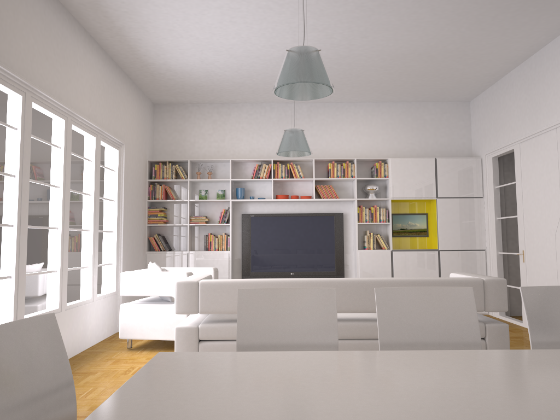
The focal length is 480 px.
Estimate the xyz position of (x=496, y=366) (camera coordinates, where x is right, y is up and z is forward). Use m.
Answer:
(0.74, -0.57, 1.65)

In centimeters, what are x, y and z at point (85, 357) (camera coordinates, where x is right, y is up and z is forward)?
(-197, -160, 492)

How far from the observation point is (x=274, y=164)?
7823 mm

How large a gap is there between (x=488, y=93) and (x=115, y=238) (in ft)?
19.4

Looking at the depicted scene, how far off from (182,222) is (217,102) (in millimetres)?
2090

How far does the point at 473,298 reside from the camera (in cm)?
231

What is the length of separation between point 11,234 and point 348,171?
516 centimetres

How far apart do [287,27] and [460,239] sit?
4.40 m

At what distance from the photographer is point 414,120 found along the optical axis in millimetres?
8203

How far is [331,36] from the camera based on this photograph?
5582mm

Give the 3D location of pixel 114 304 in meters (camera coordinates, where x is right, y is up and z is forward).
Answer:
(-2.12, -1.34, 6.20)

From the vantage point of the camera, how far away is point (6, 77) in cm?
379

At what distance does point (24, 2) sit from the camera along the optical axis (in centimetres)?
406

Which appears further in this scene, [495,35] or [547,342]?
[495,35]

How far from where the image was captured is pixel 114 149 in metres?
6.34

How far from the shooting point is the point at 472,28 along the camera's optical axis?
17.7ft

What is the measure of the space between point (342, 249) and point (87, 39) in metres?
4.76

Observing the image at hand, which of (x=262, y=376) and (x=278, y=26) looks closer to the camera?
(x=262, y=376)

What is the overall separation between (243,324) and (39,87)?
3.24m

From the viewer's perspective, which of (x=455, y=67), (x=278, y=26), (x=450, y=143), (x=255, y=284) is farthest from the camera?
(x=450, y=143)

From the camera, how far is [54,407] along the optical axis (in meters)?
1.45

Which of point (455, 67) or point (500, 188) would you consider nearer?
point (455, 67)

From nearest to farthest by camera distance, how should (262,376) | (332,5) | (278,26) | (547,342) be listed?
(262,376)
(547,342)
(332,5)
(278,26)
